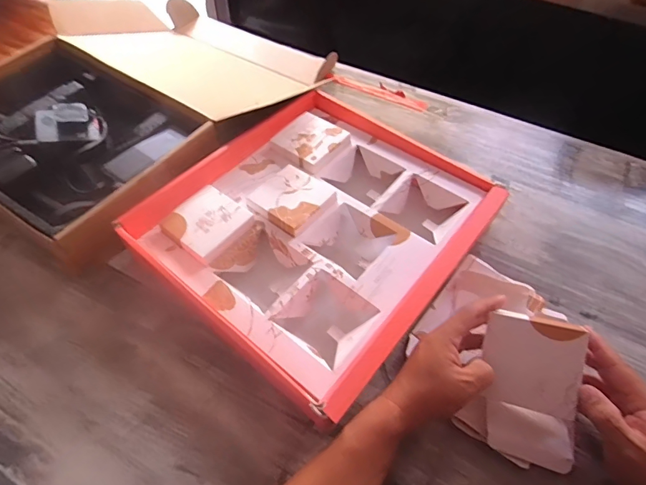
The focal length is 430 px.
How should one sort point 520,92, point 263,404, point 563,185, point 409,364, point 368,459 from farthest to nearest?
point 520,92 > point 563,185 > point 263,404 > point 409,364 > point 368,459

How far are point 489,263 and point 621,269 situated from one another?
6.75 inches

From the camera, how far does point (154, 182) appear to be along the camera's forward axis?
0.559 meters

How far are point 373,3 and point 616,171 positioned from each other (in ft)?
3.410

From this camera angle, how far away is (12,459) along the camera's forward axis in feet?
1.405

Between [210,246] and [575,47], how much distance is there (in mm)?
989

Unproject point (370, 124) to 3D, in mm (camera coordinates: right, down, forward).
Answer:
(71, -177, 647)

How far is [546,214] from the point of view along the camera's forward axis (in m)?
0.620

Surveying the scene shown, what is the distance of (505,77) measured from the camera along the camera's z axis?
4.071 ft

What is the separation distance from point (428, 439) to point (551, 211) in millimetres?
377

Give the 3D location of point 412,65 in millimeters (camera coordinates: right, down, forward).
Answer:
(306, -602, 1467)

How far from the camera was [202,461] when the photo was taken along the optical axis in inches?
17.03

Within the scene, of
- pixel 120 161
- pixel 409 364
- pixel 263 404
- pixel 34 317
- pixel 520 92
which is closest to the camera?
pixel 409 364

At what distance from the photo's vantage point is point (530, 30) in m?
1.049

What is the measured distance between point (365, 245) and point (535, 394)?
257mm

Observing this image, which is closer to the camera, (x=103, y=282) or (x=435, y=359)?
(x=435, y=359)

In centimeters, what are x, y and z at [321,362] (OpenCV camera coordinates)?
(-0.2, 12.7, 45.2)

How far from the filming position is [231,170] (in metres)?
0.614

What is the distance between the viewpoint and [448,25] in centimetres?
125.5

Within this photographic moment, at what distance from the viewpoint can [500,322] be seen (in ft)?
1.412

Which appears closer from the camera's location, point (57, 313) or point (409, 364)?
point (409, 364)

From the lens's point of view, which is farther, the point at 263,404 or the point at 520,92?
the point at 520,92

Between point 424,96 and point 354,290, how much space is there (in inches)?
17.95
